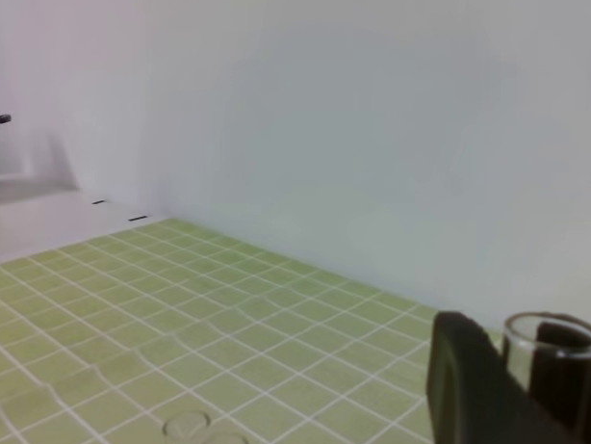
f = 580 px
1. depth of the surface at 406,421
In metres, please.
Approximately 0.428 metres
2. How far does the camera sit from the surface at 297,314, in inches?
Approximately 23.5 inches
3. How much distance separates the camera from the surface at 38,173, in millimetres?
Approximately 1287 millimetres
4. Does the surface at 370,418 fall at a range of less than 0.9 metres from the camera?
Yes
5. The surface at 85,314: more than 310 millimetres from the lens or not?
Yes
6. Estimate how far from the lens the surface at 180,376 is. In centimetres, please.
Approximately 48.5 centimetres
